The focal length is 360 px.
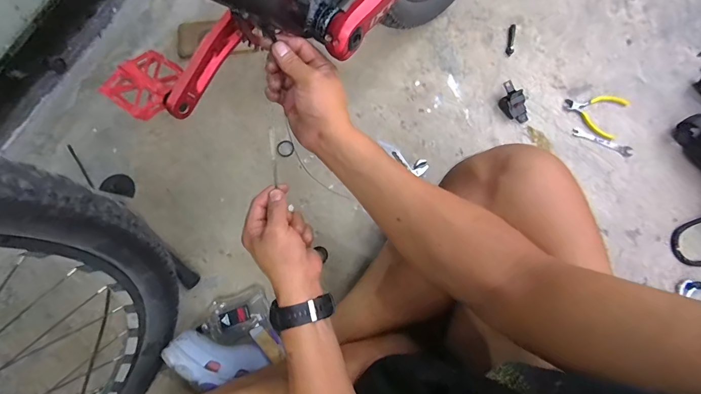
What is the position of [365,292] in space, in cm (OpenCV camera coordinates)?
(2.2, 14.0, 52.5)

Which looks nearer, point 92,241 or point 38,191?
point 38,191

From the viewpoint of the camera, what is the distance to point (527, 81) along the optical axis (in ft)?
2.411

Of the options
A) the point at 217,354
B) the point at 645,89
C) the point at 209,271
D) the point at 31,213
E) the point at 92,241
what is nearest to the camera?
the point at 31,213

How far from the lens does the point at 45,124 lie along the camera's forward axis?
0.710 metres

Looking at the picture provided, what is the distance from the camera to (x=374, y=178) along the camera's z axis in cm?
40.7

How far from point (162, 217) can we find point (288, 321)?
41.2 cm

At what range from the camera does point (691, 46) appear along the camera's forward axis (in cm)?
77.4

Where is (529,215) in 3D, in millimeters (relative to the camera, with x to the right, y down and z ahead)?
(199, 21, 399)

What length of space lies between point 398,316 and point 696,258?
57.0 centimetres

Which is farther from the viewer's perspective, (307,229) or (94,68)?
(94,68)

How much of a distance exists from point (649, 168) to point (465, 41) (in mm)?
434

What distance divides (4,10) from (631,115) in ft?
4.413

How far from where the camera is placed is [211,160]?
0.696m

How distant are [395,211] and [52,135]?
71.6cm

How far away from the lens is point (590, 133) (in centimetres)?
70.2

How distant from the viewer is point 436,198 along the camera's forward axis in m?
0.399

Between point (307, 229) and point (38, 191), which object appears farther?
point (307, 229)

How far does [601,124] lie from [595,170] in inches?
3.78

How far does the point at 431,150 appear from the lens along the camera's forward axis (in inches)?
27.44

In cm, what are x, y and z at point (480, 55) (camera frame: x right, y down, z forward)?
(27.1, -29.4, 74.8)

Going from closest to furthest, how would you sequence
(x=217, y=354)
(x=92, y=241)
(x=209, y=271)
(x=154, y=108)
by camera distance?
1. (x=92, y=241)
2. (x=154, y=108)
3. (x=217, y=354)
4. (x=209, y=271)

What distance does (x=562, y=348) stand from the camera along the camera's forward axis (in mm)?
313
